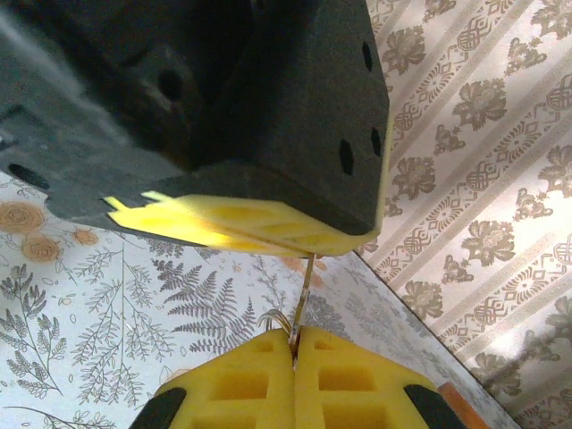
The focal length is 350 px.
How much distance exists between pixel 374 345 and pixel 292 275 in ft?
0.449

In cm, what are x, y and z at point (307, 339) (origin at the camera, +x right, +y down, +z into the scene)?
(0.4, 2.9, 8.2)

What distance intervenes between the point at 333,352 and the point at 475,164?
0.503 metres

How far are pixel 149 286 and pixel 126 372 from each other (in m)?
0.086

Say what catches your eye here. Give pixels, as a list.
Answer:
- key (305, 284)

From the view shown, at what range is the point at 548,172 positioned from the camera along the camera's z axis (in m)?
0.448

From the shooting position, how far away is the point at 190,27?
4.4 centimetres

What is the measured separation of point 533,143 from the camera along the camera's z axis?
454 mm

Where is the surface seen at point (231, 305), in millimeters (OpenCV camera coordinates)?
(-60, 95, 366)

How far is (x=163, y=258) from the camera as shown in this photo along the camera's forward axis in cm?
36.4

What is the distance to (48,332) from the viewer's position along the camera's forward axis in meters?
0.253

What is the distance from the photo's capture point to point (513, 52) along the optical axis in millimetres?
457

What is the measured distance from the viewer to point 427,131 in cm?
52.8

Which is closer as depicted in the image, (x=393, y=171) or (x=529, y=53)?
(x=529, y=53)

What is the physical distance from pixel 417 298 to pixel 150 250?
0.417m

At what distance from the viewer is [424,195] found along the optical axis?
21.26 inches

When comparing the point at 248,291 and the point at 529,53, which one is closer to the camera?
the point at 248,291

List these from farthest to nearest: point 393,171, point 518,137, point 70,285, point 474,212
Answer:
point 393,171 → point 474,212 → point 518,137 → point 70,285
